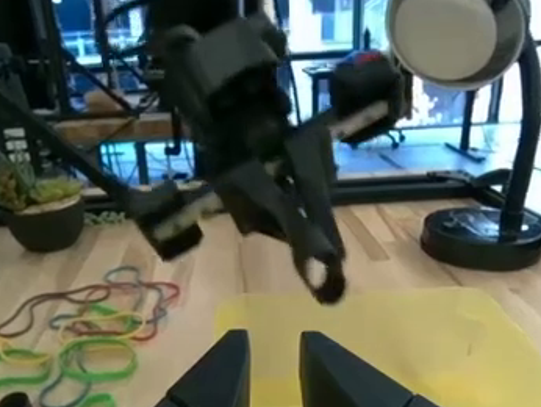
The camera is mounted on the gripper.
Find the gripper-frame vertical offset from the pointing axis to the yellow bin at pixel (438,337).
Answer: 4.5 in down
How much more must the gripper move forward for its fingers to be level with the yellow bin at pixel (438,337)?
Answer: 9.0 in
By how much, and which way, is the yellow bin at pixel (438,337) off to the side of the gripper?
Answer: 5.2 in right
